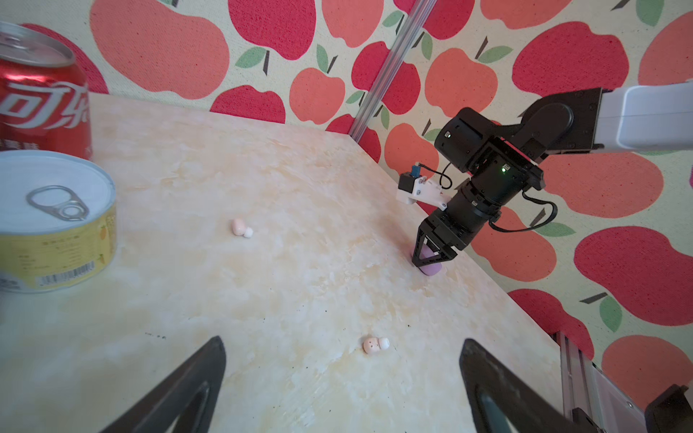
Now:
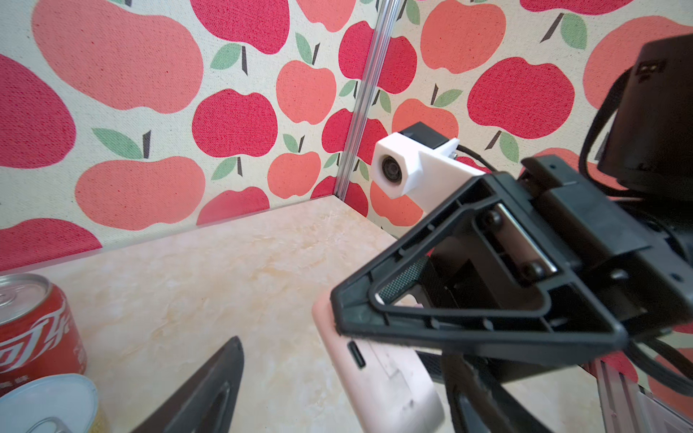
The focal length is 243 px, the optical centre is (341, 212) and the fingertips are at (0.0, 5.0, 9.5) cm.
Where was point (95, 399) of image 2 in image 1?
[111, 192]
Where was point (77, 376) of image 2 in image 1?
[93, 165]
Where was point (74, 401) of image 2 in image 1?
[89, 184]
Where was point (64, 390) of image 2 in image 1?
[80, 171]
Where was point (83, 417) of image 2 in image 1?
[99, 201]
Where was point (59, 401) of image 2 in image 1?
[74, 178]
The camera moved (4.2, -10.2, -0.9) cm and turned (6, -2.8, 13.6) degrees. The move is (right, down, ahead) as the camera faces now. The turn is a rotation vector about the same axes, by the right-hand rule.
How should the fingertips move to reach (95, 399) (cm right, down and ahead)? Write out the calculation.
Same point in image 1: (111, 192)
Lens distortion: small, but non-square pixels can throw off triangulation
Depth by eye ≈ 19.9 cm
Right of the camera ≈ -20.3 cm
Down from the camera ≈ 14.5 cm
From the fingertips = (right, down, depth) − fingertips = (-20.3, 14.5, 19.9) − (0.0, 5.0, 9.5) = (-20.3, 9.5, 10.4) cm
Between the fingers? no
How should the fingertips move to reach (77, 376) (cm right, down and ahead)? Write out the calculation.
Same point in image 1: (93, 165)
Lens distortion: small, but non-square pixels can throw off triangulation
Depth by eye ≈ 20.6 cm
Right of the camera ≈ -22.5 cm
Down from the camera ≈ 13.2 cm
From the fingertips = (right, down, depth) − fingertips = (-22.5, 13.2, 20.6) − (0.0, 5.0, 9.5) = (-22.5, 8.2, 11.1) cm
Between the fingers? no
